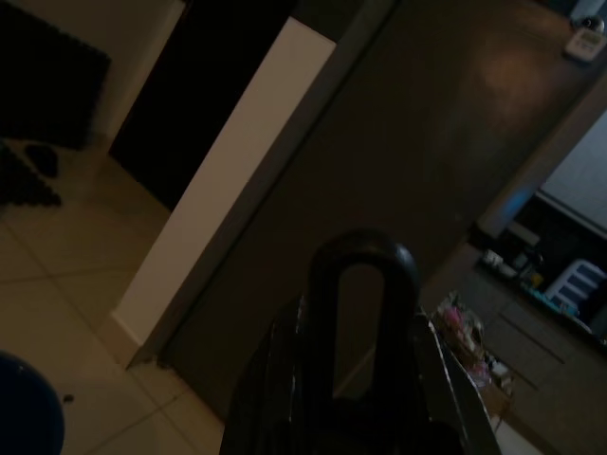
Quick one: the point at [89, 338] or the point at [520, 184], which is farther out from the camera?
the point at [89, 338]
The point at [164, 285] and the point at [553, 69]: which one is nearer to the camera?
the point at [553, 69]
Need depth of the point at [415, 94] from the camera. Report lengths in cm.
93.6 cm
Depth estimate for the point at [82, 399], please. Report lengths in cm.
90.6 cm
